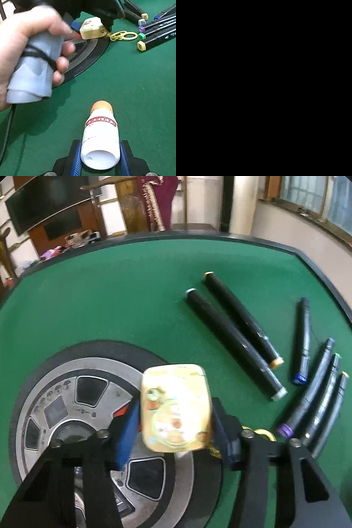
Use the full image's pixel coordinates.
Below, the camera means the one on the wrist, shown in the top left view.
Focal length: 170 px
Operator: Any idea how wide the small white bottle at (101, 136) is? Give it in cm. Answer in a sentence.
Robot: Edge to edge, the small white bottle at (101, 136) spans 2.5 centimeters.
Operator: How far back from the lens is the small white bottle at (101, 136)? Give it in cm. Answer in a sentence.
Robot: The scene depth at the small white bottle at (101, 136) is 10.8 centimeters.
